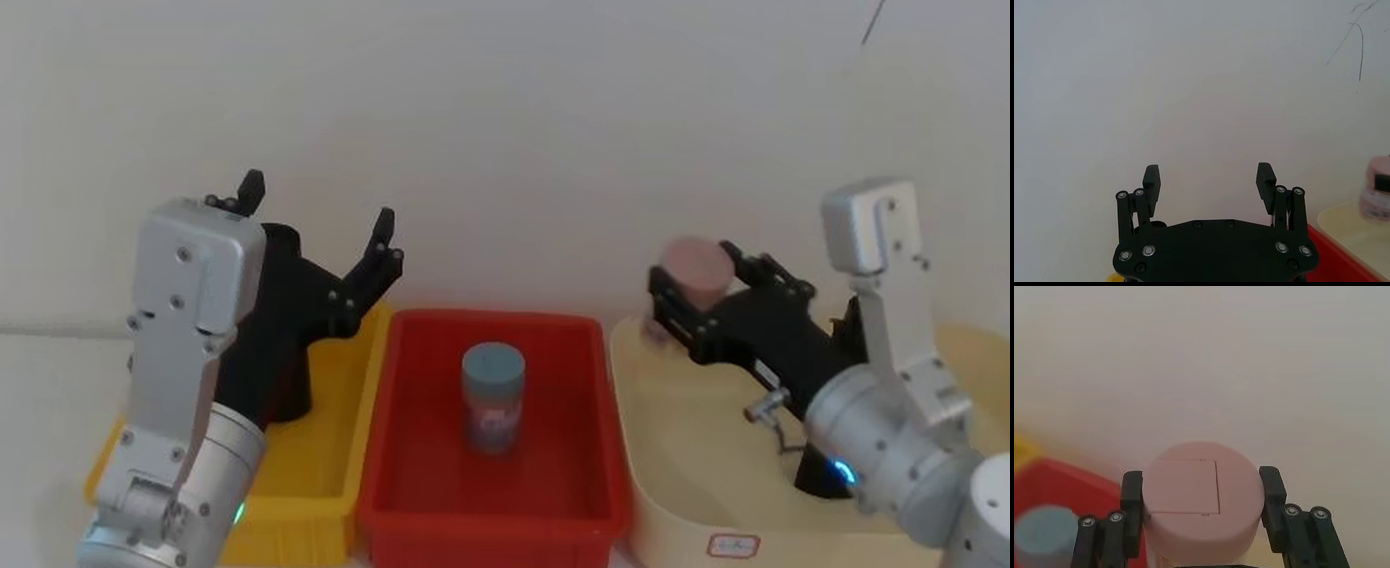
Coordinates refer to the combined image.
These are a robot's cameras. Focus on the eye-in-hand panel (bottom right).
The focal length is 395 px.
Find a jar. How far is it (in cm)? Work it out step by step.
Location: (1199, 511)
Edges: (1145, 509), (1263, 498)
Size in the image = √((1263 - 1145)² + (509 - 498)²) = 119 px
True size ≈ 4.7 cm
Depth = focal length × true size / size in the image = 395 × 4.7 / 119 = 15.6 cm
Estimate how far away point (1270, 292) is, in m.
0.260
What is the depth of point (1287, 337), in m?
0.268
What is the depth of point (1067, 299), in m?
0.359
